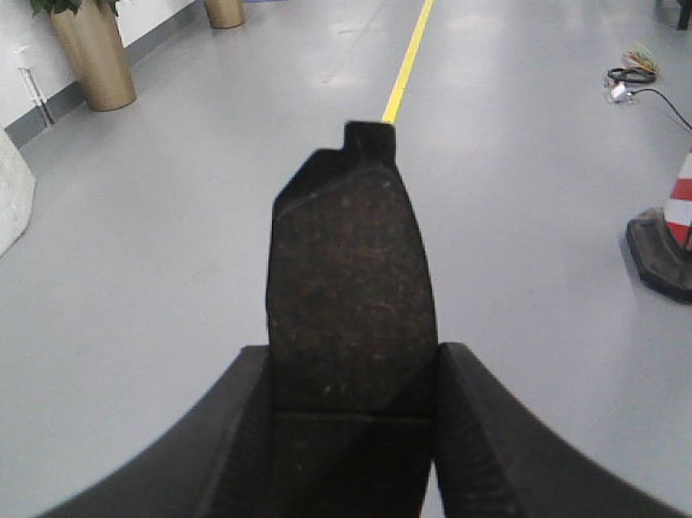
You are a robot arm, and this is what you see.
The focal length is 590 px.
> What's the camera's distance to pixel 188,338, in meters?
Pixel 188,338 sits about 1.604 m away.
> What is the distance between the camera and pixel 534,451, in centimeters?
It's 8.6 cm away.
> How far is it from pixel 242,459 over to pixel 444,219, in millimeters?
~1861 mm
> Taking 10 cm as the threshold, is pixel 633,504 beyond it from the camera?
no
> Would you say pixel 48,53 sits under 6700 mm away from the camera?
yes
